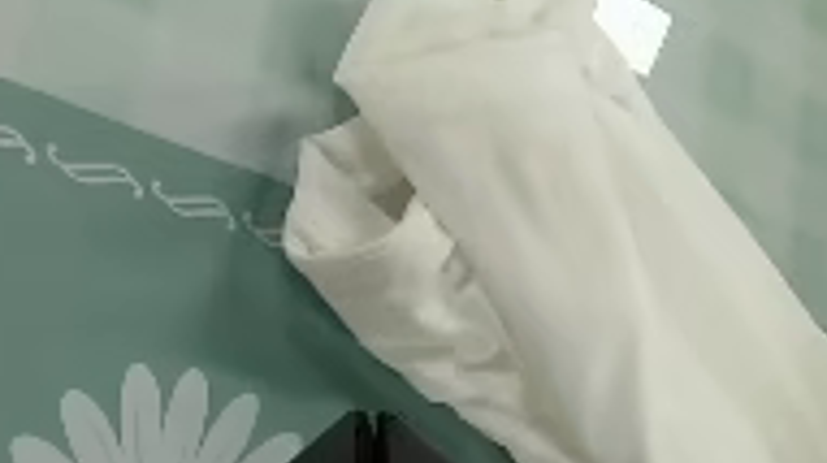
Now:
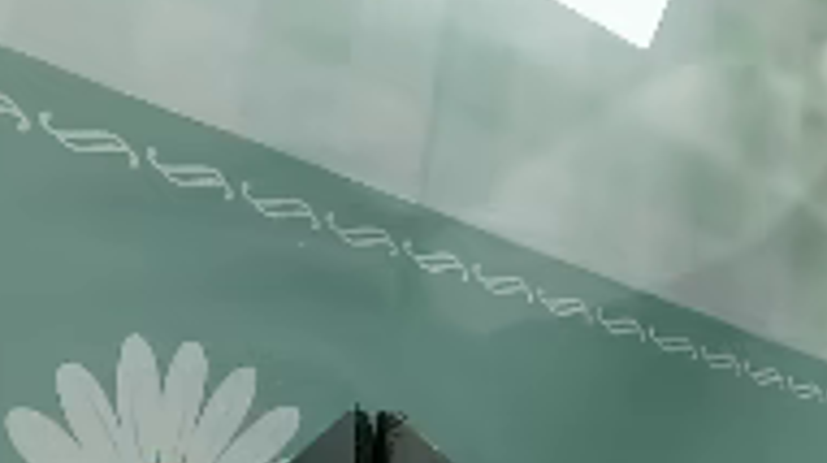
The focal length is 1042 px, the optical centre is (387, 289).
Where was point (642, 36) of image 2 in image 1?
[642, 63]
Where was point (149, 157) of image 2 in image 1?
[153, 188]
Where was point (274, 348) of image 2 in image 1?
[276, 375]
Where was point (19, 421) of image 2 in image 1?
[23, 448]
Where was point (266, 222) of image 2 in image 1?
[268, 252]
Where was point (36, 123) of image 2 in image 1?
[43, 156]
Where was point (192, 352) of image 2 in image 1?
[194, 381]
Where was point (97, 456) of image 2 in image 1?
out of view
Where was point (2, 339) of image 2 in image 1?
[7, 368]
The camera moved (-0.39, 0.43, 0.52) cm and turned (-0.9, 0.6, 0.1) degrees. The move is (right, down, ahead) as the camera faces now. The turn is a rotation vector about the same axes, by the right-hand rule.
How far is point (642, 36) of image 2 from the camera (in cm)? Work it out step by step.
Match in image 1: (642, 63)
Lens distortion: small
Corrected for the turn = (642, 63) rotated by (0.9, -0.6, -0.1) degrees = (631, 46)
Disparity in x = 631 - 642 = -11 px
Pixels from centre = 631 - 387 = 244 px
Depth = (focal length · move right - pixels from centre · move ahead) / disparity = (1042 · (-0.39) - 244 · 0.52) / (-11) = (-406.38 - 126.88) / (-11) = -533.26 / (-11) = 48.5 cm
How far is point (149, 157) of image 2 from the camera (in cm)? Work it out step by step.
Match in image 1: (153, 188)
Lens distortion: small
Corrected for the turn = (153, 188) rotated by (0.9, -0.6, -0.1) degrees = (141, 172)
Disparity in y = 172 - 157 = 15 px
Pixels from centre = 172 - 289 = -117 px
Depth = (focal length · move down - pixels from centre · move ahead) / disparity = (1042 · 0.43 - (-117) · 0.52) / 15 = (448.06 - (-60.84)) / 15 = 508.9 / 15 = 33.9 cm
